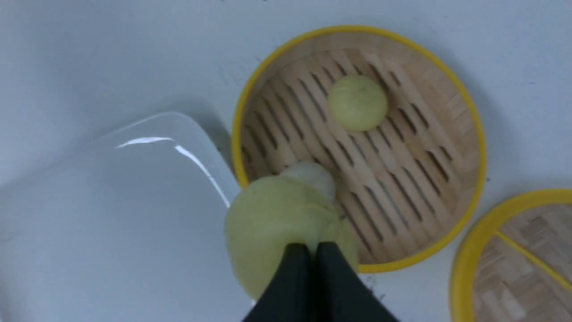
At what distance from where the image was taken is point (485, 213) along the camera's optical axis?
0.378 m

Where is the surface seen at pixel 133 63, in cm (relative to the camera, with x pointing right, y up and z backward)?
(-15.6, 10.5, -41.3)

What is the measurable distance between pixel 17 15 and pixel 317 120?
333mm

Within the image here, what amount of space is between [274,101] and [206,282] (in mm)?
177

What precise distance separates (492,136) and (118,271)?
37.8 cm

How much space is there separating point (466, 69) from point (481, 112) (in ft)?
0.156

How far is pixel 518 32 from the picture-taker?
43.1 centimetres

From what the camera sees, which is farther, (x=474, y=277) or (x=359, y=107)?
(x=359, y=107)

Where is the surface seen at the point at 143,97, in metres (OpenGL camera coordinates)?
(-0.143, 0.069, -0.404)

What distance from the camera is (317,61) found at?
39.8cm

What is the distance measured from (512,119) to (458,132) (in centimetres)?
7.3

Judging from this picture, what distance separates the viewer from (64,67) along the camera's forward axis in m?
0.411

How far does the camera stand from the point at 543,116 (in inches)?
16.10

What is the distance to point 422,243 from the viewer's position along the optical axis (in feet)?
1.159

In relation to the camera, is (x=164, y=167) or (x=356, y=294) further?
(x=164, y=167)

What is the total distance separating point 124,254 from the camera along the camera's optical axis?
14.43 inches

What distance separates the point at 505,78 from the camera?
1.372 ft

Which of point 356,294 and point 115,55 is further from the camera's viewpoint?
point 115,55

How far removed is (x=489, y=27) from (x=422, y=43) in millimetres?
77

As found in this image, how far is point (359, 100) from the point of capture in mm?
355

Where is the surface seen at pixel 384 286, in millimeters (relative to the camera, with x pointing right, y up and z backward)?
(86, -106, -358)
